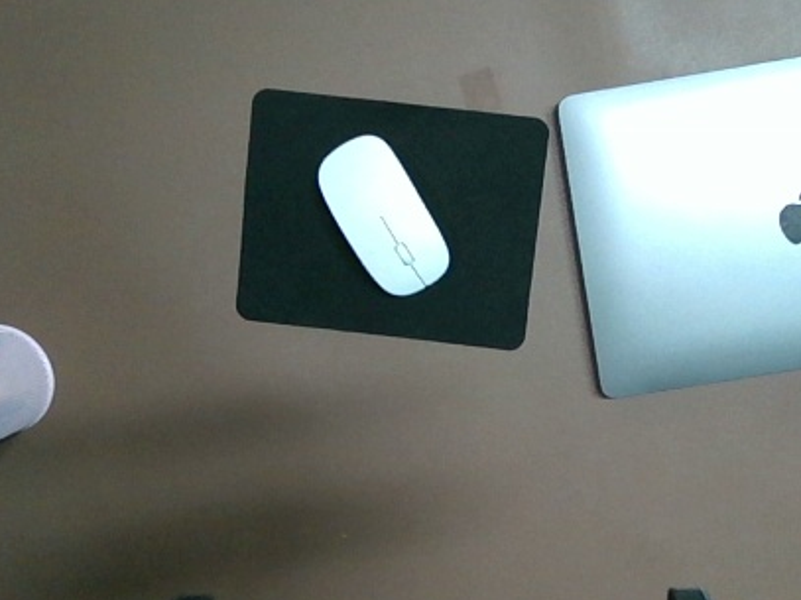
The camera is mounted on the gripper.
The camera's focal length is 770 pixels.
Using only one horizontal arrow key, which one, left or right, walks a crosshair from the laptop onto the white mouse? left
If a slot were just wide enough for the white mouse to pass through, could the laptop pass through it too? no
If a person has spotted the white mouse, is looking leftward in the picture the right advice for finding the laptop? no
Should the robot plan a wider path for the white mouse than for the laptop? no
